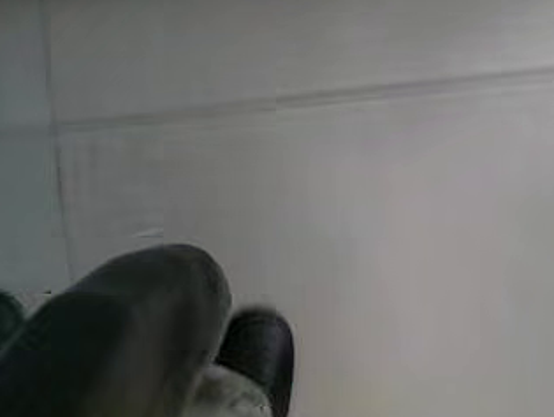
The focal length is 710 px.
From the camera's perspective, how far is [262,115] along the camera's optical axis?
2.140ft

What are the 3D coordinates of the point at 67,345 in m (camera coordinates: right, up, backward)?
(-0.020, -0.013, -0.072)

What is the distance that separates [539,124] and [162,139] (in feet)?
1.116

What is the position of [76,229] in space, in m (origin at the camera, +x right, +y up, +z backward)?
(-0.173, -0.018, -0.660)

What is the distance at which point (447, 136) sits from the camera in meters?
0.632

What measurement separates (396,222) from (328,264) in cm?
7.2

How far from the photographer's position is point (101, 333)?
0.242 ft

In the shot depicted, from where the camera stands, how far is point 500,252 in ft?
2.048

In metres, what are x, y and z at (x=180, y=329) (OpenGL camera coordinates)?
(-0.011, -0.015, -0.090)

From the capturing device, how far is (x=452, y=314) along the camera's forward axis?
2.058ft

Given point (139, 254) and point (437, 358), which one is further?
point (437, 358)

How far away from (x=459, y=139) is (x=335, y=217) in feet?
0.437

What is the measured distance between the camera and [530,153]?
62.5cm

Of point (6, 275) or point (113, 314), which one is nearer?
point (113, 314)

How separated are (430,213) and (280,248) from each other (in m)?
0.137

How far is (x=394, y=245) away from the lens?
63.4 centimetres

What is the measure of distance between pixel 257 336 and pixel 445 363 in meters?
0.168

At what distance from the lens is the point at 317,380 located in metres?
0.632

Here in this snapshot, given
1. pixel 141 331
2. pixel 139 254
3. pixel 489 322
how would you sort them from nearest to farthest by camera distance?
pixel 141 331, pixel 139 254, pixel 489 322

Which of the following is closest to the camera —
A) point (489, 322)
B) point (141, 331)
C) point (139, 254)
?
point (141, 331)

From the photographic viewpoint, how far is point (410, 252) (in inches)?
24.92

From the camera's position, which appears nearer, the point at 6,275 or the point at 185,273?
the point at 185,273

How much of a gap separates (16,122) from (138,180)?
0.118m
